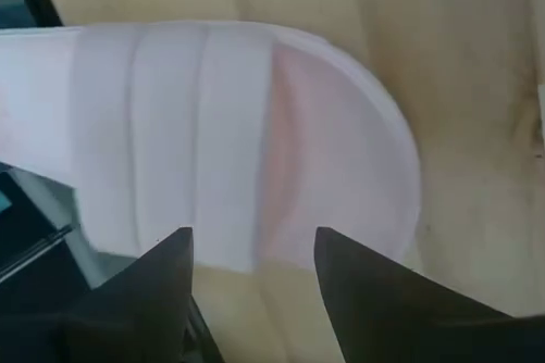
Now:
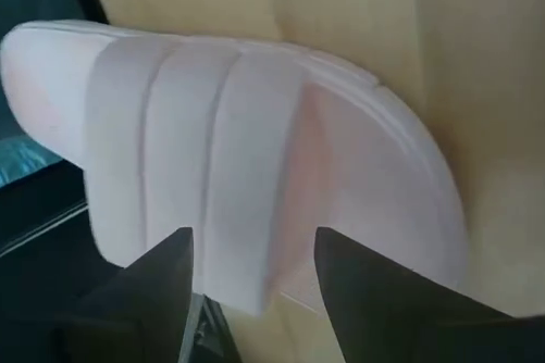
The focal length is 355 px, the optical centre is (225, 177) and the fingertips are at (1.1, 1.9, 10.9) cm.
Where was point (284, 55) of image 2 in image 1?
[248, 24]
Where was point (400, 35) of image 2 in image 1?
[341, 0]
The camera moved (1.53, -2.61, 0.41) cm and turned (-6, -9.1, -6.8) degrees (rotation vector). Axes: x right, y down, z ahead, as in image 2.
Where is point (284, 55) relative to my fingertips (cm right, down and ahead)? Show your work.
Same point in image 1: (248, 24)
Lens distortion: small
Corrected for the turn = (248, 24) rotated by (6, 9.1, 6.8) degrees = (330, -20)
Disparity in y = -20 - 55 = -75 px
Pixels from centre = -20 - 177 = -197 px
Depth = (focal length · move down - pixels from centre · move ahead) / disparity = (355 · (-2.61) - (-197) · 0.41) / (-75) = (-926.55 - (-80.77)) / (-75) = -845.78 / (-75) = 11.3 cm
Right of the camera = (x - centre x) · depth / focal length = (284 - 225) · 11.3 / 355 = 1.9 cm
Down from the camera = (y - centre y) · depth / focal length = (55 - 177) · 11.3 / 355 = -3.9 cm
Offset = (right, down, depth) - fingertips = (1.9, -3.9, 11.3) - (1.1, 1.9, 10.9) = (0.8, -5.8, 0.4) cm
Is that point where the fingertips would close? no
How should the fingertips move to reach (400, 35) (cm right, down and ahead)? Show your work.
Same point in image 1: (341, 0)
Lens distortion: small
Corrected for the turn = (341, 0) rotated by (6, 9.1, 6.8) degrees = (443, -44)
Disparity in y = -44 - 35 = -79 px
Pixels from centre = -44 - 177 = -221 px
Depth = (focal length · move down - pixels from centre · move ahead) / disparity = (355 · (-2.61) - (-221) · 0.41) / (-79) = (-926.55 - (-90.61)) / (-79) = -835.94 / (-79) = 10.6 cm
Right of the camera = (x - centre x) · depth / focal length = (400 - 225) · 10.6 / 355 = 5.2 cm
Down from the camera = (y - centre y) · depth / focal length = (35 - 177) · 10.6 / 355 = -4.2 cm
Offset = (right, down, depth) - fingertips = (5.2, -4.2, 10.6) - (1.1, 1.9, 10.9) = (4.1, -6.1, -0.3) cm
Is that point where the fingertips would close? no
